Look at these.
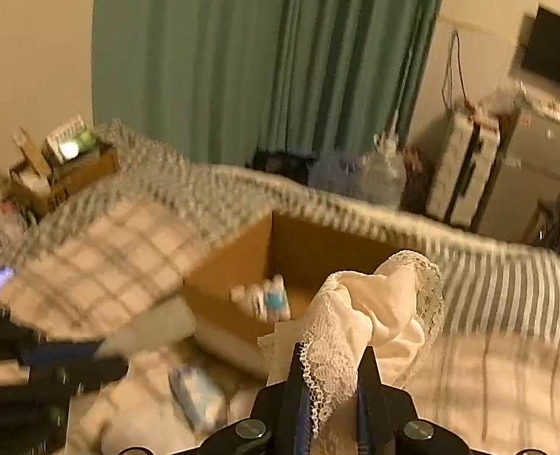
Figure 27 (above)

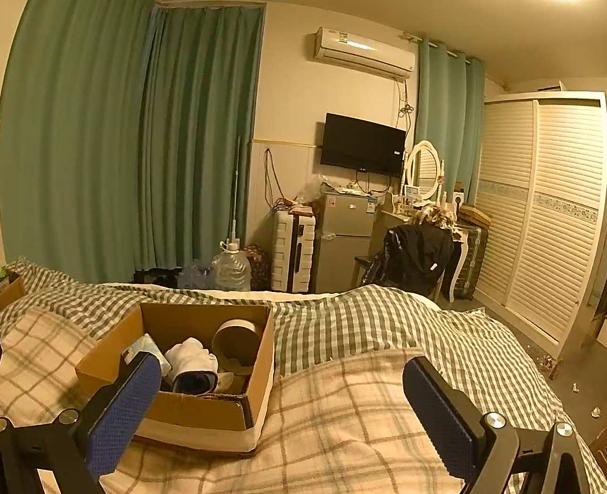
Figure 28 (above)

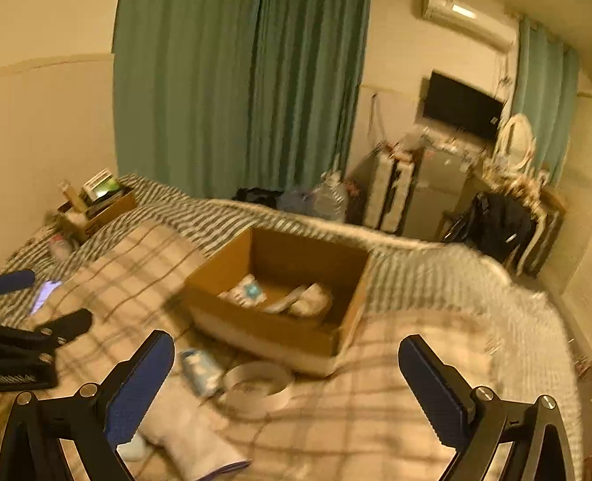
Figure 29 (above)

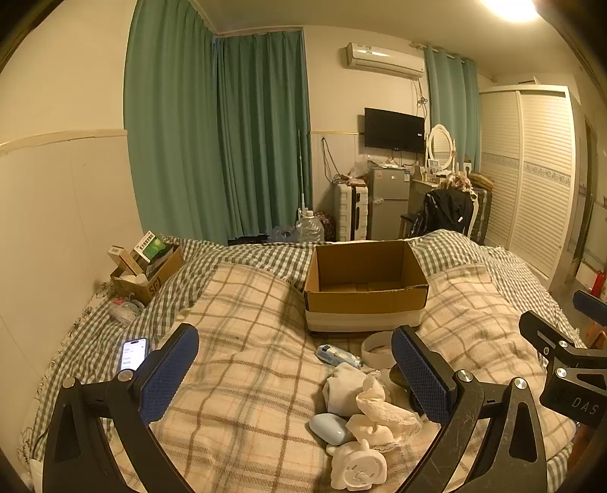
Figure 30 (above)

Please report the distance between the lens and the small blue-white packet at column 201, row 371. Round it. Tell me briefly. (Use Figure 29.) Roughly 0.3 meters.
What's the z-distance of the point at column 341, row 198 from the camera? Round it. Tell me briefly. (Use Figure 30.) Maybe 2.0 meters.
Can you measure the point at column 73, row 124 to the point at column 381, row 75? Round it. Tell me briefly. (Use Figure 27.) Best guess: 2.0 meters.
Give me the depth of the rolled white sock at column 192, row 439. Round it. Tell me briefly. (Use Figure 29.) Depth: 0.2 meters.
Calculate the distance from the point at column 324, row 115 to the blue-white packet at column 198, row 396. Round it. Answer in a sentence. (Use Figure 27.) They're about 2.3 meters apart.
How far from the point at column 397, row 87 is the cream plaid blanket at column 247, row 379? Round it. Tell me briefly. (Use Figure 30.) 2.9 meters
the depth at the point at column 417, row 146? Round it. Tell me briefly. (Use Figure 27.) 2.3 meters from the camera.
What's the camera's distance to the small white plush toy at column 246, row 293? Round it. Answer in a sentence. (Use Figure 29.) The camera is 0.4 meters from the small white plush toy at column 246, row 293.
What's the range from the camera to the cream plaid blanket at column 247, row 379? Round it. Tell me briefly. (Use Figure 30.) 0.3 meters, roughly.
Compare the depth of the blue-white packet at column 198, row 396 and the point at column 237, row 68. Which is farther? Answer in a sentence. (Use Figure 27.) It's the point at column 237, row 68.
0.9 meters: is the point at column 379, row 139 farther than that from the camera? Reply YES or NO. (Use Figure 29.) YES
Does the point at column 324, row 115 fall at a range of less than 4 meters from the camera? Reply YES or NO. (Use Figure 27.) YES
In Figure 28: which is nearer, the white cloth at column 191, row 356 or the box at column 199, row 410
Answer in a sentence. That would be the box.
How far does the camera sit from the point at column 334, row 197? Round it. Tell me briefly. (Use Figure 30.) About 2.3 meters from the camera.
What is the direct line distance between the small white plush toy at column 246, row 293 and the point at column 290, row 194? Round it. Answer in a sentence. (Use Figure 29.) It comes to 1.8 meters.
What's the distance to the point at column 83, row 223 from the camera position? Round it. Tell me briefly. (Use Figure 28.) 1.3 meters.
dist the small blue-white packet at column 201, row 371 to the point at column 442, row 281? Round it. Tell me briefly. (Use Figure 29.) ~0.4 meters
